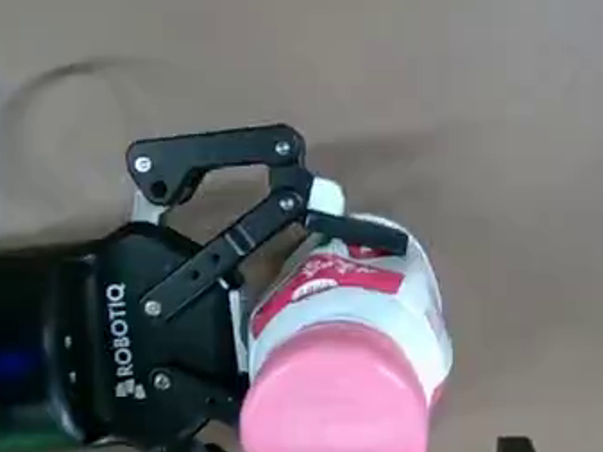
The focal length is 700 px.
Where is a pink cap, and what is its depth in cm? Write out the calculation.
Location: (333, 417)
Edge pixels: (240, 422), (426, 422)
Apparent size = 426 - 240 = 186 px
True size ≈ 3.8 cm
Depth = focal length · true size / apparent size = 700 · 3.8 / 186 = 14.3 cm
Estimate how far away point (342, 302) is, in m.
0.172
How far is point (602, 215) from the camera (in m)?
0.346
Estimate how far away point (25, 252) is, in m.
0.253
